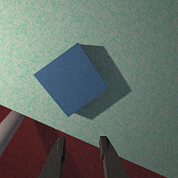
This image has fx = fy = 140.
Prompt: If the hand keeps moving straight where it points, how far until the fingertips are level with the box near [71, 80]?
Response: 22.8 cm

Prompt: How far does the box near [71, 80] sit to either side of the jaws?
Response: left 2.7 cm

